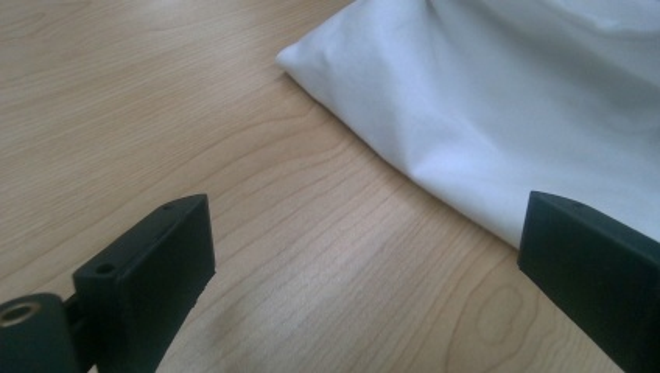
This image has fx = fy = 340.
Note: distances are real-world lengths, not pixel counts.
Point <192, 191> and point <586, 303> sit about 13 centimeters from each other.
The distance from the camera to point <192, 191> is 14 centimeters.
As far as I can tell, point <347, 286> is 12 centimeters from the camera.
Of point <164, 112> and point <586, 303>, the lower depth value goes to point <586, 303>.
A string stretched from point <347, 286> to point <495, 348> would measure 5 centimeters.
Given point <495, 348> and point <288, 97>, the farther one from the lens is point <288, 97>.
